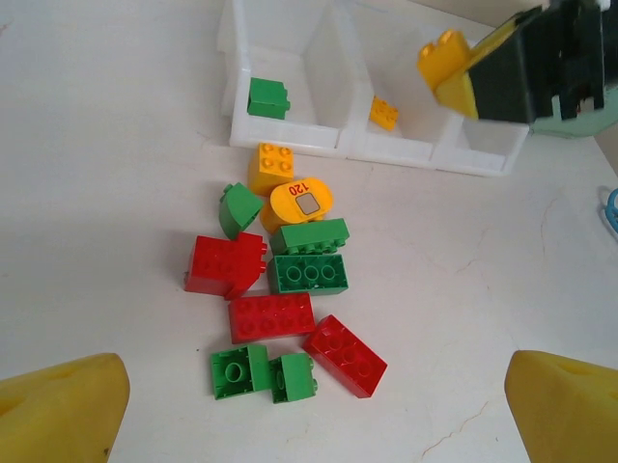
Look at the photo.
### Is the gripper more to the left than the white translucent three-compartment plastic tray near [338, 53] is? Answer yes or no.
Yes.

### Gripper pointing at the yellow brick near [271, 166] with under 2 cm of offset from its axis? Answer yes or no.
No.

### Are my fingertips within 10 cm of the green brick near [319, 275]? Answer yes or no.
No.

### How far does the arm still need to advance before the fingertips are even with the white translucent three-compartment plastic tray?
35.8 cm forward.

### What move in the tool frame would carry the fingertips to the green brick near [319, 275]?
Move 0.5 cm right, 10.3 cm down and 20.8 cm forward.

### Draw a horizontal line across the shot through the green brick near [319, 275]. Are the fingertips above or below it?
The fingertips appear below the green brick near [319, 275] in the shot.

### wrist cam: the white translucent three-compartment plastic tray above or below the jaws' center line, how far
6.8 cm up in the tool frame.

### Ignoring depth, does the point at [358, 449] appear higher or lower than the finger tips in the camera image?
In the camera image, the point at [358, 449] appears lower than the finger tips.

